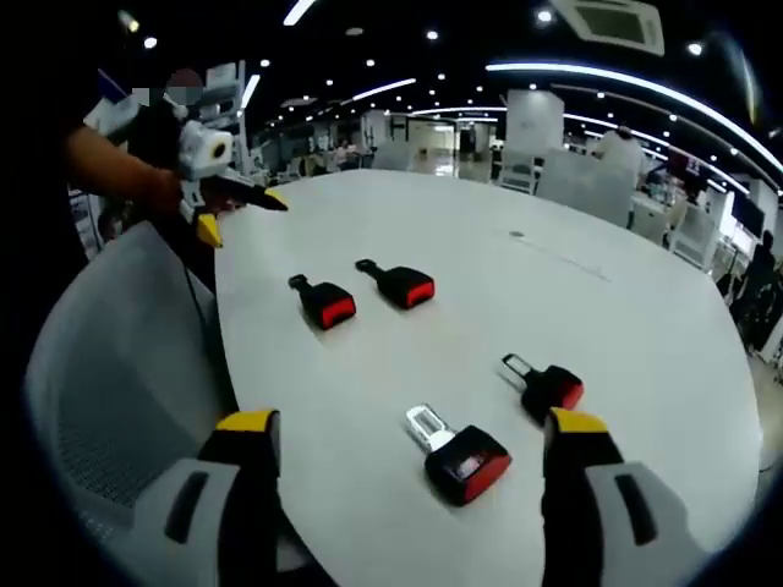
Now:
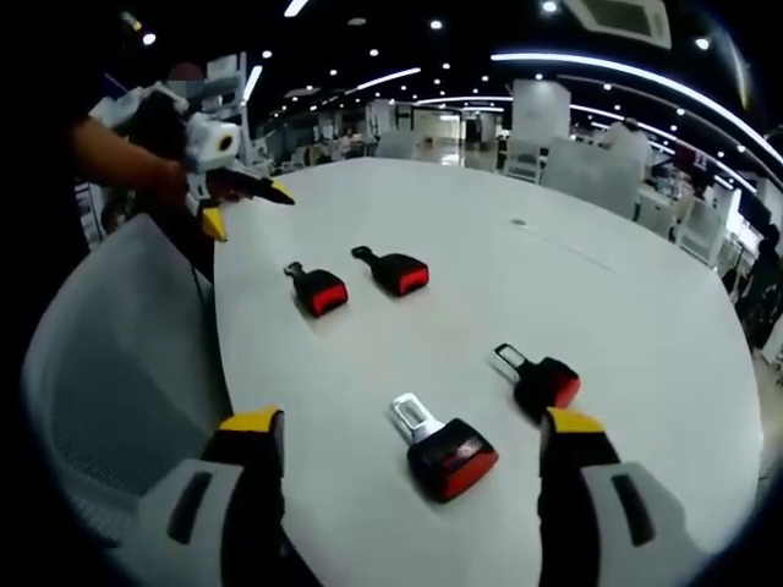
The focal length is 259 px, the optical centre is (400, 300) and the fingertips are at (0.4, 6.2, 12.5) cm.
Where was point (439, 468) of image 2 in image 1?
[457, 473]
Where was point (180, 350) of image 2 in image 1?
[181, 359]
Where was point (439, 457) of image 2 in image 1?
[457, 463]
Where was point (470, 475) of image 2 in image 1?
[486, 478]
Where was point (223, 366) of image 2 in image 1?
[230, 376]
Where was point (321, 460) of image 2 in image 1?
[337, 470]
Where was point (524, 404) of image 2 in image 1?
[531, 410]
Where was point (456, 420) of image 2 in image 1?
[471, 426]
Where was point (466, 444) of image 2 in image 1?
[482, 449]
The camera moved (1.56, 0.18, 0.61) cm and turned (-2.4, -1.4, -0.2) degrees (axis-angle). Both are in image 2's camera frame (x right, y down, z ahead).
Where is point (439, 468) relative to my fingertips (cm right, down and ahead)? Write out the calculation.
Match in image 1: (457, 473)
Lens distortion: too large to triangulate
Estimated depth: about 13.2 cm
Right of the camera: about 2.4 cm
Down from the camera: about 10.2 cm
Offset = (right, down, depth) - fingertips = (2.4, 10.2, 13.2) - (0.4, 6.2, 12.5) = (2.0, 4.0, 0.7) cm
Is that point where the fingertips would close? no
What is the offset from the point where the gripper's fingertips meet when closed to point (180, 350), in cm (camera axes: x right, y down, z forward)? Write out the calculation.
Match in image 1: (181, 359)
Lens distortion: too large to triangulate
Estimated depth: about 20.8 cm
Right of the camera: about -24.7 cm
Down from the camera: about 5.7 cm
Offset = (right, down, depth) - fingertips = (-24.7, 5.7, 20.8) - (0.4, 6.2, 12.5) = (-25.1, -0.5, 8.3) cm
Is that point where the fingertips would close? no
